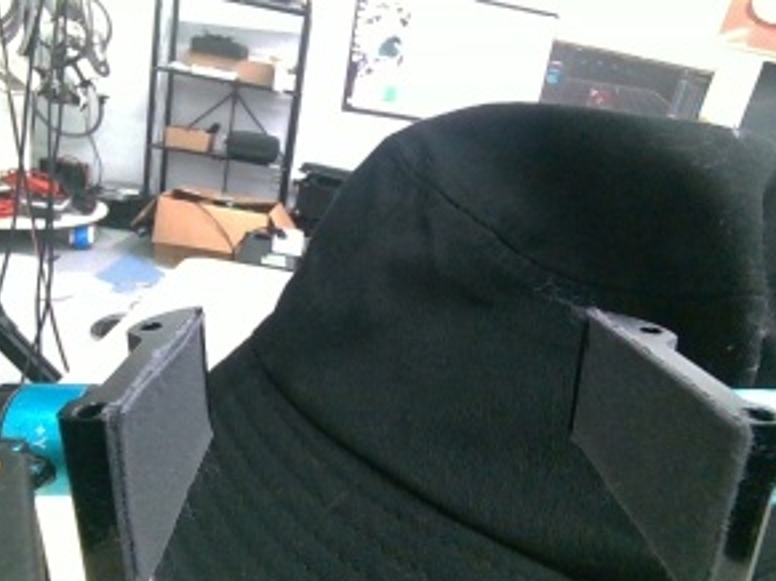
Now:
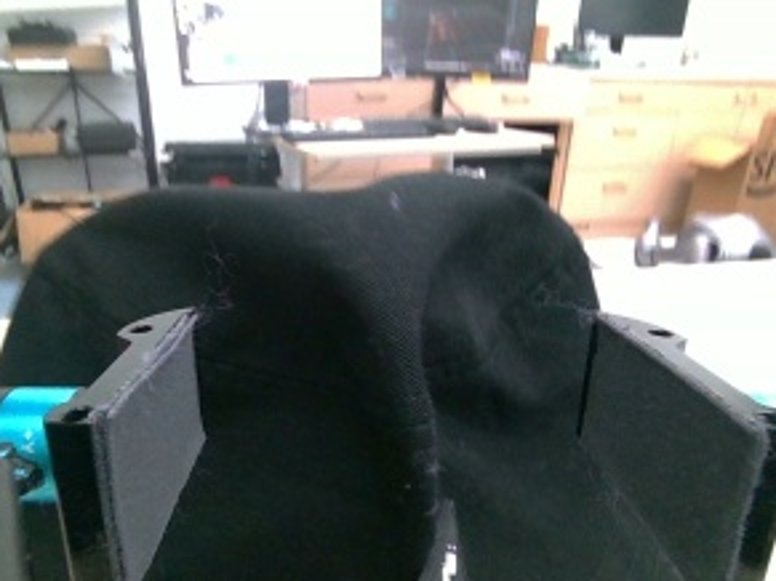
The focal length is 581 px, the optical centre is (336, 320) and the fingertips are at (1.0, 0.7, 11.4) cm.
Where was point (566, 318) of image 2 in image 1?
out of view
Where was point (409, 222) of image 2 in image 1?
[751, 147]
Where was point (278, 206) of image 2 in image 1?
[630, 120]
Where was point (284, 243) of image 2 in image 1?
[635, 147]
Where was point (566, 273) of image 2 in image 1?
out of view
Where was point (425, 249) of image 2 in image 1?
[763, 169]
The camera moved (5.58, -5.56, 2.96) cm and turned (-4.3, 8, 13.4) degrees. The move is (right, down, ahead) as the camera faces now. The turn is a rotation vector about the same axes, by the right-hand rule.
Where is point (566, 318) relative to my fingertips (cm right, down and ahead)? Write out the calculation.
Same point in image 1: out of view, so can't triangulate
Estimated depth ~ 17.5 cm
Right of the camera = (x - centre x) * depth / focal length = (566 - 336) * 17.5 / 581 = 6.9 cm
Down from the camera = (y - centre y) * depth / focal length = (318 - 320) * 17.5 / 581 = -0.1 cm
Offset = (right, down, depth) - fingertips = (6.9, -0.1, 17.5) - (1.0, 0.7, 11.4) = (5.9, -0.8, 6.1) cm
Between the fingers? no
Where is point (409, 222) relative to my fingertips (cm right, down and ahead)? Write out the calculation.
Same point in image 1: (751, 147)
Lens distortion: small
Without the rotation = (751, 147) rotated by (4.3, -8, -13.4) degrees = (598, 36)
Disparity in x = 598 - 409 = 189 px
Pixels from centre = 598 - 336 = 262 px
Depth = (focal length * move right - pixels from centre * move ahead) / disparity = (581 * 5.58 - 262 * 2.96) / 189 = (3241.98 - 775.52) / 189 = 2466.46 / 189 = 13.1 cm
Right of the camera = (x - centre x) * depth / focal length = (409 - 336) * 13.1 / 581 = 1.6 cm
Down from the camera = (y - centre y) * depth / focal length = (222 - 320) * 13.1 / 581 = -2.2 cm
Offset = (right, down, depth) - fingertips = (1.6, -2.2, 13.1) - (1.0, 0.7, 11.4) = (0.6, -2.9, 1.7) cm
Between the fingers? no
